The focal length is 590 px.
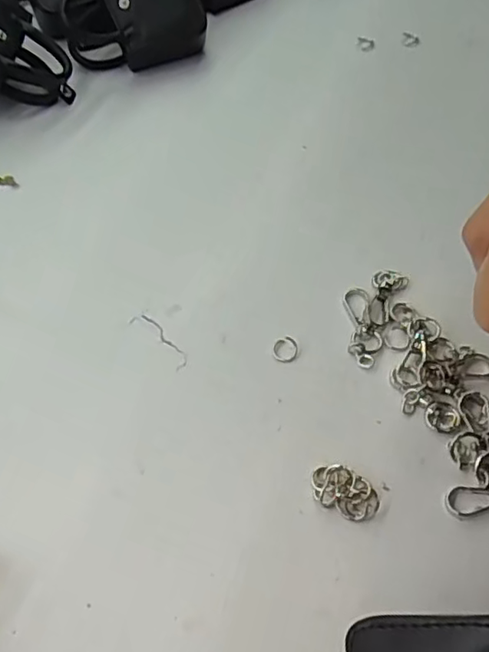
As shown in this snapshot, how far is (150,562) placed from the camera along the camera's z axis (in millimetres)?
244

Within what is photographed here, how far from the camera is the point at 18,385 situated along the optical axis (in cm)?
29.0

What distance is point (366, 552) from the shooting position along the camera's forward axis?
244 mm

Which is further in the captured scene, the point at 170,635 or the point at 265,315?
the point at 265,315

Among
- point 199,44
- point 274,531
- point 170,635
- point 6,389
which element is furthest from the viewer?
point 199,44

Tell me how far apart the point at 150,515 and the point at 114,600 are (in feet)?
0.122

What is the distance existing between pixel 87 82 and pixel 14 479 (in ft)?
1.008

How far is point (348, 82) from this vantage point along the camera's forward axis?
0.439 m

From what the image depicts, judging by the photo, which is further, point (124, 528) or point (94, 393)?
point (94, 393)

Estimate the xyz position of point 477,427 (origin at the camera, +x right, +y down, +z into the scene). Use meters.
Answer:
(0.106, 0.047, 0.274)

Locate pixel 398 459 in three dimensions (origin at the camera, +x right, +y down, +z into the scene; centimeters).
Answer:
(6.9, 6.0, 26.8)

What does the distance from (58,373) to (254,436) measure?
0.342 ft

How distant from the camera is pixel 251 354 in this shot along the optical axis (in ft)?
0.991

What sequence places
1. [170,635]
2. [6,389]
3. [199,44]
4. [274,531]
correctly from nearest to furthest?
1. [170,635]
2. [274,531]
3. [6,389]
4. [199,44]

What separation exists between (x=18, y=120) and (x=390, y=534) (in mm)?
365

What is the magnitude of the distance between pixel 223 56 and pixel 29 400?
303 mm

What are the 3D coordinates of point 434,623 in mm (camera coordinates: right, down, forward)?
(59, 92, 183)

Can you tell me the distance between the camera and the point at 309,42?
0.448 metres

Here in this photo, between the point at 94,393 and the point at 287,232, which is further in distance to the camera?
the point at 287,232

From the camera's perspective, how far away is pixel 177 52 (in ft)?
1.427

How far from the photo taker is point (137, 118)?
1.380 feet

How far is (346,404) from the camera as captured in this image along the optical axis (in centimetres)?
28.4

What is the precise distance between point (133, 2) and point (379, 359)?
304mm
